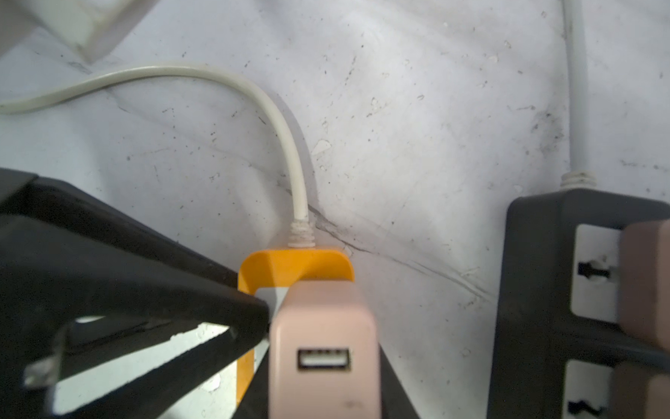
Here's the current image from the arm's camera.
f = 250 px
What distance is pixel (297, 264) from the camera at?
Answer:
4.1in
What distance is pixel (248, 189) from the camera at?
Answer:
5.5in
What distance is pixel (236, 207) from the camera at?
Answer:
5.4in
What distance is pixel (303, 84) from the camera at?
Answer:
5.7in
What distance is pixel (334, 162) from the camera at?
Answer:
5.6in
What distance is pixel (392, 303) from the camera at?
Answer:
5.3in
